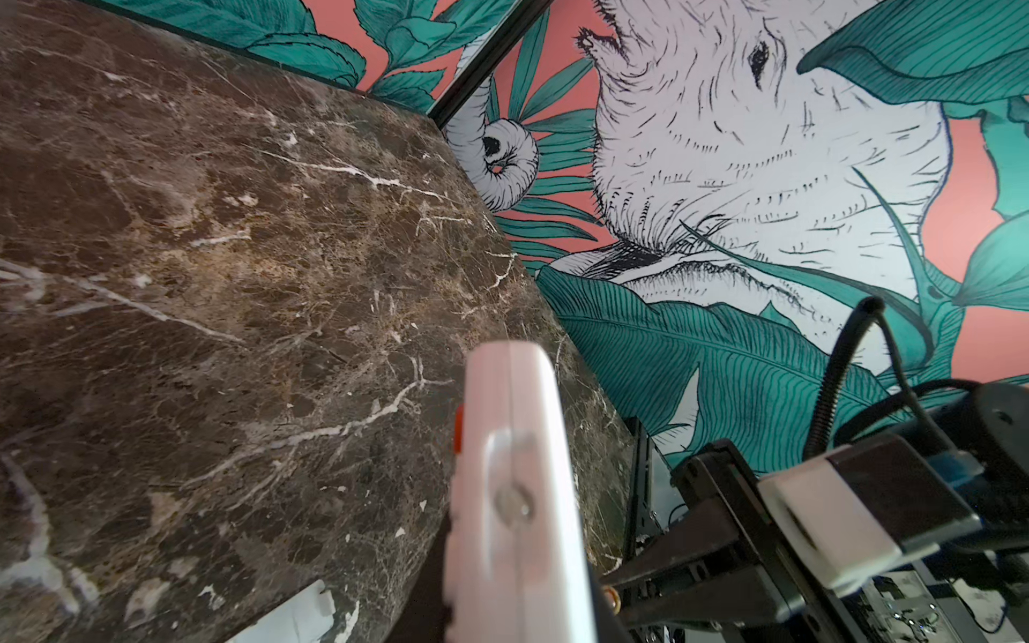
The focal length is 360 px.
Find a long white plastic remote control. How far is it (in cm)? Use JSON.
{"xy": [516, 581], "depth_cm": 5.6}
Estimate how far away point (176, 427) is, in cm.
20.0
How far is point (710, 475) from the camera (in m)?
0.200
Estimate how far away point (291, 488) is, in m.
0.228
